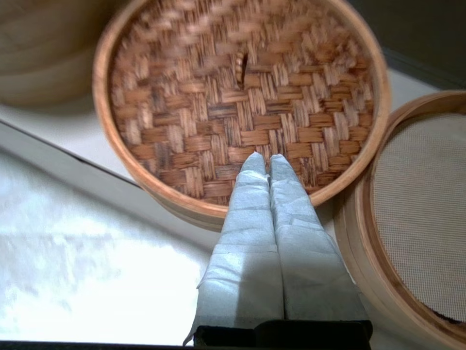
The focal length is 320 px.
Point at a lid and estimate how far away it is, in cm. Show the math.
Position in the image: (239, 97)
Edge pixels: (98, 114), (388, 114)
Size in pixels = 388 - 98 = 290 px
Physical size ≈ 25.2 cm
Distance from the camera = focal length · physical size / size in pixels = 320 · 25.2 / 290 = 27.8 cm
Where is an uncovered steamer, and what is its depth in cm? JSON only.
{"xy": [355, 252], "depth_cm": 30.1}
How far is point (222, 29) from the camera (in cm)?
30.4
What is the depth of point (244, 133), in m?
0.274
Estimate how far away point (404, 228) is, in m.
0.323
